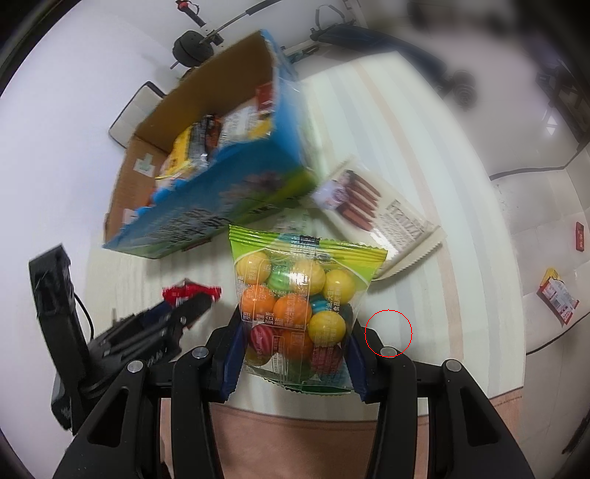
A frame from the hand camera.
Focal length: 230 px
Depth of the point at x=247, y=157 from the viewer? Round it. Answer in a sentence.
The point at x=247, y=157 sits about 15 cm away.
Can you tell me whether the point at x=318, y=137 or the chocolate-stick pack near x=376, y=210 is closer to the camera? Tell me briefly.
the chocolate-stick pack near x=376, y=210
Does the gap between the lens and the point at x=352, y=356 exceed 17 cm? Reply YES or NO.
NO
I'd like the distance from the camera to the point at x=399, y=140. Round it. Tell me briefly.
22 cm.
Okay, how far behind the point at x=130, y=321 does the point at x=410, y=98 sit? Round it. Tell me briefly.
Close to 7 cm.
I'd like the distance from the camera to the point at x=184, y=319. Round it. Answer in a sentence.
It's roughly 17 cm from the lens.
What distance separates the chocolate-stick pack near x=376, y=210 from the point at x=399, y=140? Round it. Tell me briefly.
Around 11 cm, point to point.
